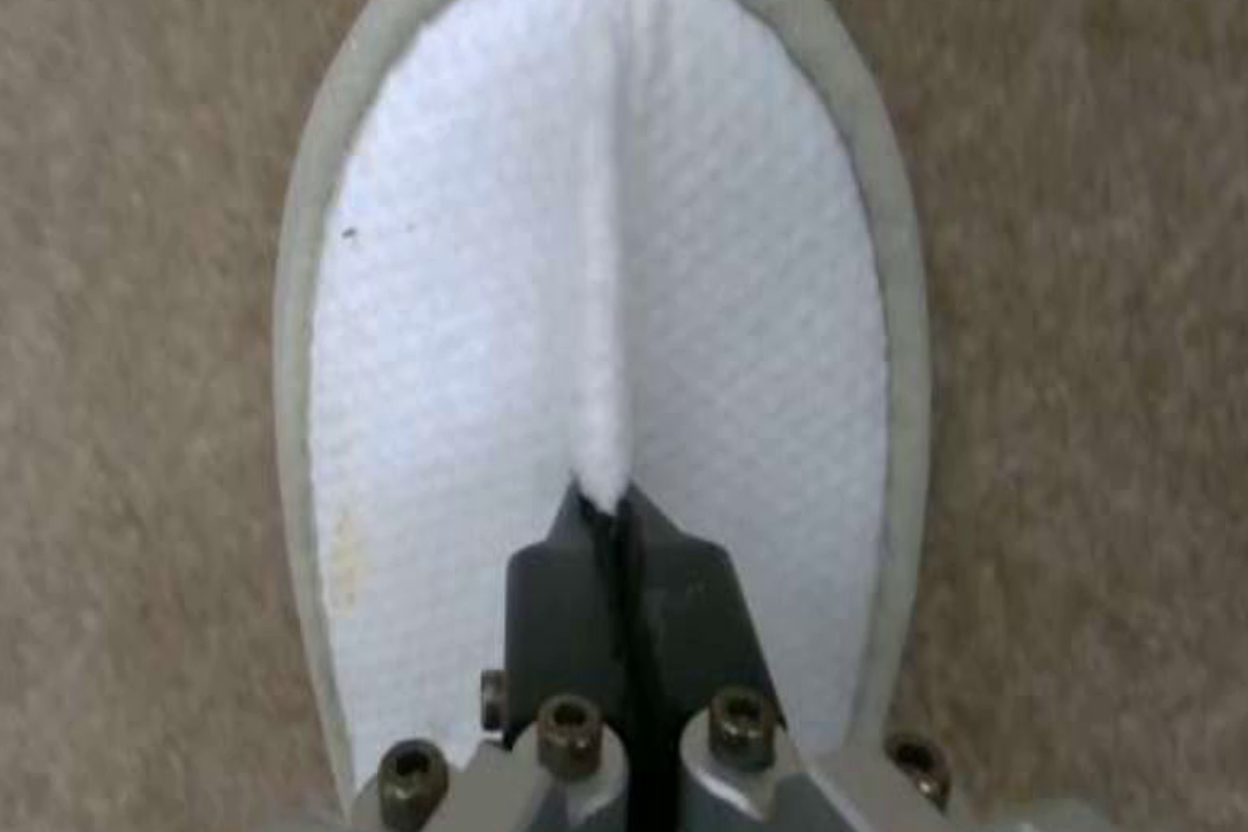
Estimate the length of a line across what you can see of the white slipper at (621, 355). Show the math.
Real size ≈ 12.3 cm
Edges: (274, 382), (926, 333)
Size in the image = sqrt((926 - 274)^2 + (382 - 333)^2) = 654 px
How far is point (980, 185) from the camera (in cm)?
13.9
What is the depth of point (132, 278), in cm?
16.1
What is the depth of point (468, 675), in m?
0.157
